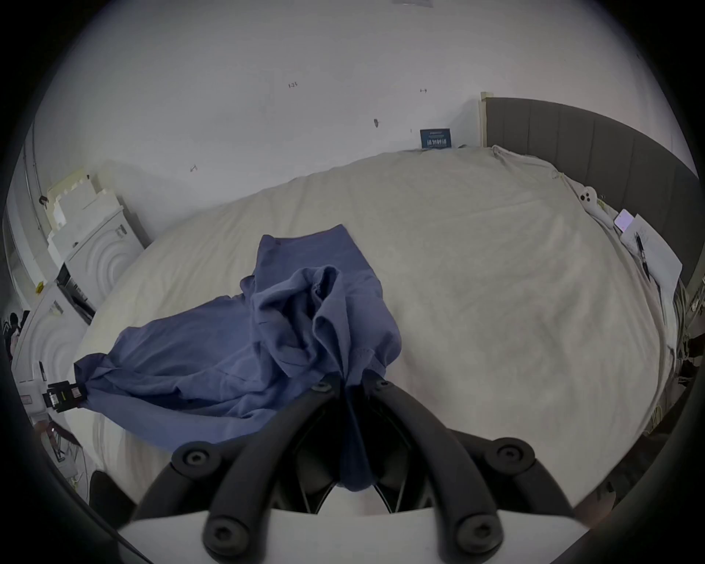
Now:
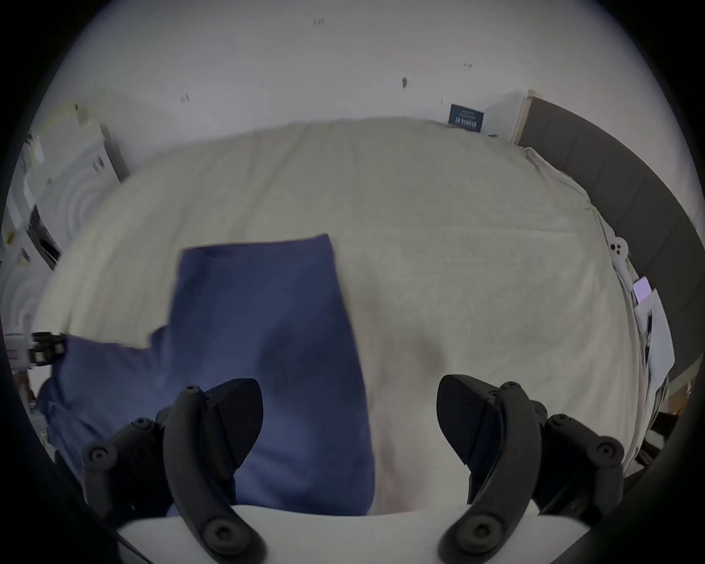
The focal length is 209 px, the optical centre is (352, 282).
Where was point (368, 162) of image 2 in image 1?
[362, 197]
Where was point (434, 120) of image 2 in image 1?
[409, 149]
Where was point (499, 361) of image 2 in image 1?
[478, 294]
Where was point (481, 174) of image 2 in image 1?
[451, 182]
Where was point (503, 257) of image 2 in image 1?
[471, 233]
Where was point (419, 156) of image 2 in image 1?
[399, 183]
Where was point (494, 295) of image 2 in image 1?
[466, 256]
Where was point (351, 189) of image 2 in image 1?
[353, 218]
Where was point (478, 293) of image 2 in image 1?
[453, 258]
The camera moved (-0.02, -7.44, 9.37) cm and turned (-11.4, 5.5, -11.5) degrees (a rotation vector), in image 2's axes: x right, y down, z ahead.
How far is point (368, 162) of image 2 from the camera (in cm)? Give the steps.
Match in image 1: (362, 197)
Lens distortion: too large to triangulate
Depth by eye ≈ 35.2 cm
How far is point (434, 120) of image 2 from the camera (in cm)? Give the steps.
Match in image 1: (409, 149)
Lens distortion: too large to triangulate
Depth by eye ≈ 69.8 cm
